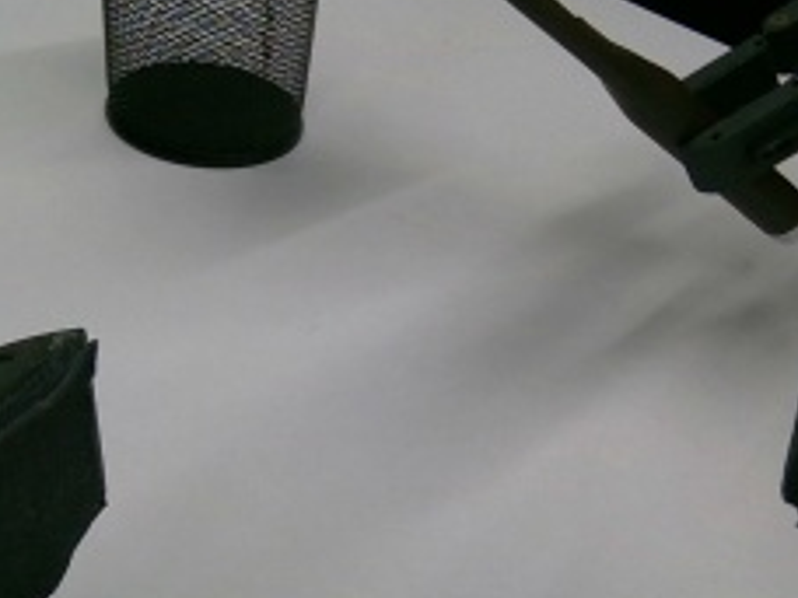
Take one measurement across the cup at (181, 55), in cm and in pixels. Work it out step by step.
Real size ≈ 7.6 cm
Opposite edges: (106, 55), (309, 55)
Apparent size = 309 - 106 = 203 px
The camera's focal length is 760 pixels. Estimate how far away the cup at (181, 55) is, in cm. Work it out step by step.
Depth = focal length · real size / apparent size = 760 · 7.6 / 203 = 28.5 cm
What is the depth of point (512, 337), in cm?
26.6
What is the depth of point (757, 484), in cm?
23.7
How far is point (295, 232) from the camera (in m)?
0.284
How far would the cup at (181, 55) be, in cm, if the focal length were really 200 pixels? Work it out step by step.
Depth = focal length · real size / apparent size = 200 · 7.6 / 203 = 7.5 cm
